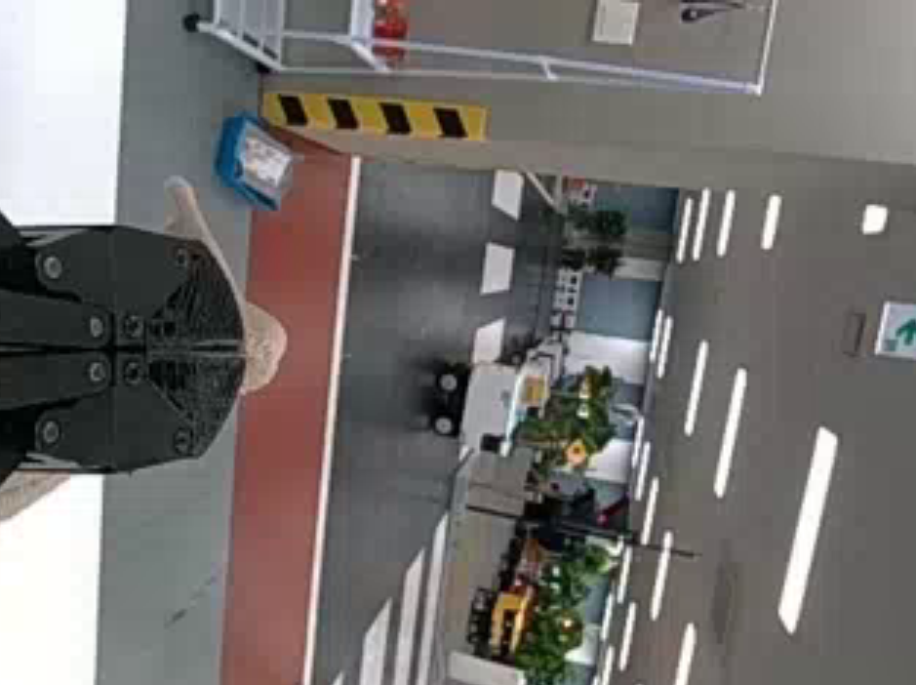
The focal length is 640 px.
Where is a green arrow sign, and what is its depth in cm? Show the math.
Pixel: (908, 335)
Edge pixels: (907, 359), (914, 307)
Span in the image = √((914 - 907)² + (359 - 307)²) = 52 px
True span ≈ 22.0 cm
Distance = focal length × true span / span in the image = 640 × 22.0 / 52 = 270.8 cm
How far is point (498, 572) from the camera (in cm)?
1179.4
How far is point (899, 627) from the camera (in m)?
2.671
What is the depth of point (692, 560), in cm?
703.5
